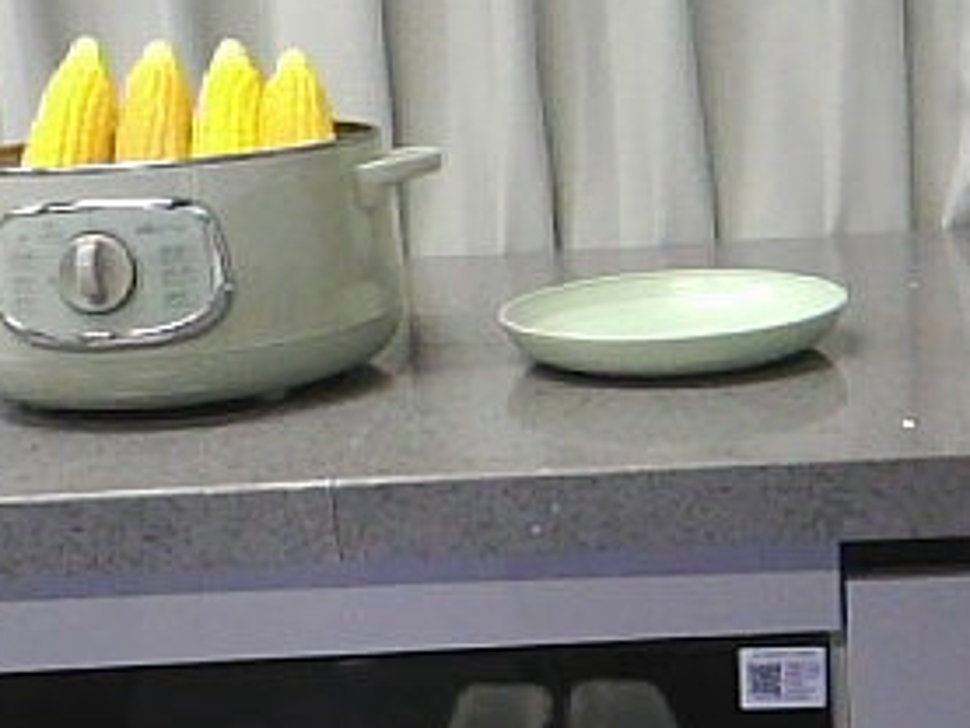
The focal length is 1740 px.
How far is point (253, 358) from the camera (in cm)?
88.5
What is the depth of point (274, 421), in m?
0.885
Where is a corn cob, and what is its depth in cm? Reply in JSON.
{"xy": [155, 110], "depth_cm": 102.4}
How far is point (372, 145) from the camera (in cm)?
94.8
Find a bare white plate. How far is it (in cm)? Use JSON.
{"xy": [614, 344], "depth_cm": 90.0}
